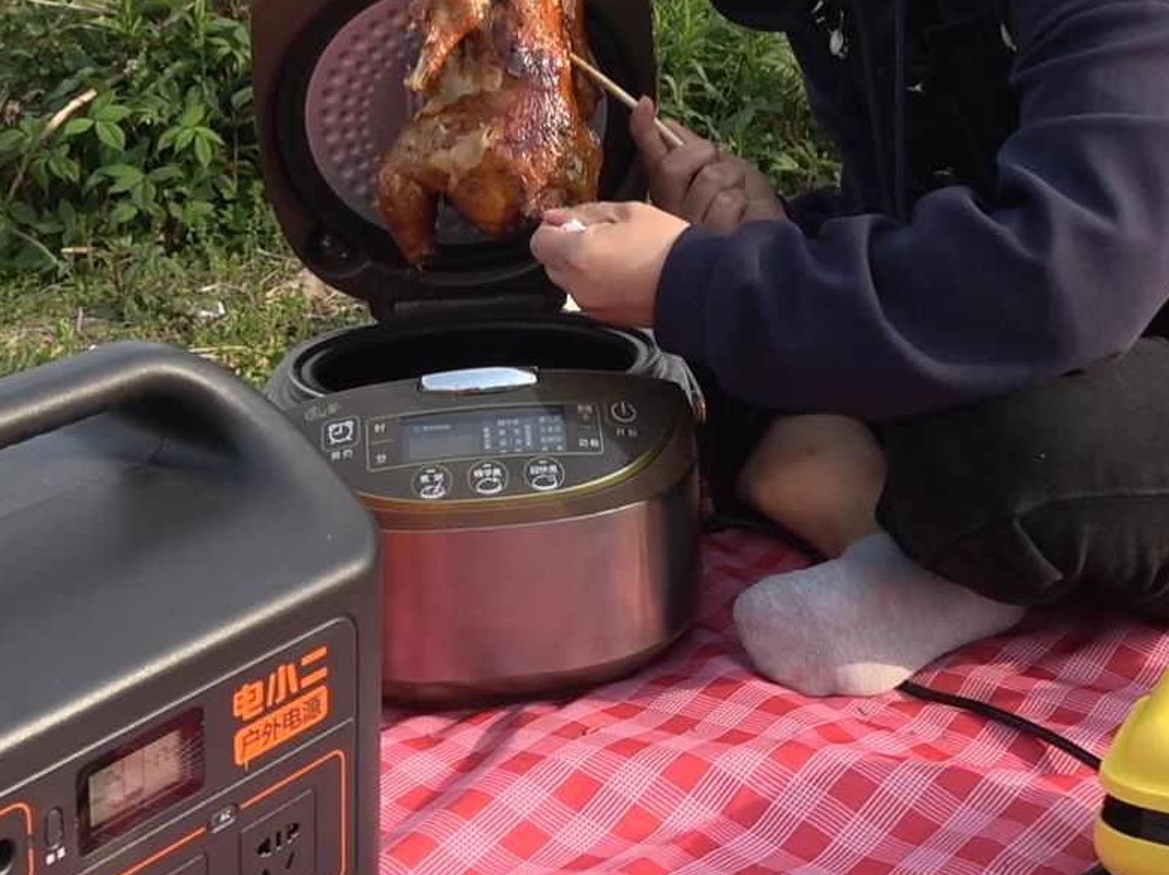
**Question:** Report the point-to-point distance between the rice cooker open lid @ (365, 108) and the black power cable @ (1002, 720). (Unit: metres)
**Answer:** 0.60 meters

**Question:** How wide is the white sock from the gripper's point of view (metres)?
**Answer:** Maybe 0.10 meters.

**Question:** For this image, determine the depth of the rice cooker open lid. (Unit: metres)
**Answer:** It's roughly 1.61 meters from the lens.

